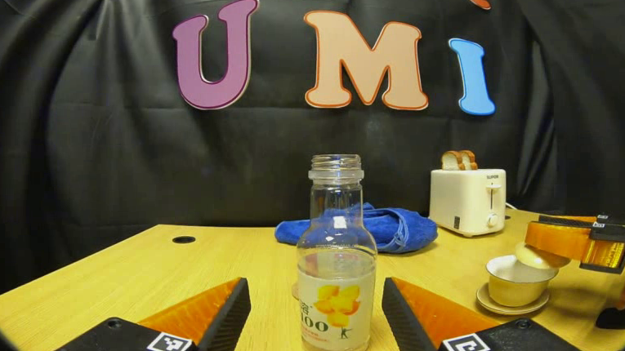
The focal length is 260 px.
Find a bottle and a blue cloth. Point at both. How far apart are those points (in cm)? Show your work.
Bottle: pixel (335, 245), depth ≈ 16.1 cm
Blue cloth: pixel (404, 231), depth ≈ 41.7 cm
Gap in the image plane ≈ 14.7 cm
Depth gap = 41.7 − 16.1 = 25.6 cm
Straight-line distance = √(gap in the image plane² + depth gap²) = √(14.7² + 25.6²) = 29.5 cm
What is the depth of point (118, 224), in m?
0.546
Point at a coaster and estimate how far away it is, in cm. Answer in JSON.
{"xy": [505, 310], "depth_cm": 17.4}
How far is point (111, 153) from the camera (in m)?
0.529
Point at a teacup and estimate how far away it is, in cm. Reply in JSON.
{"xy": [520, 282], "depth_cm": 17.8}
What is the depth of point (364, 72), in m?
0.622
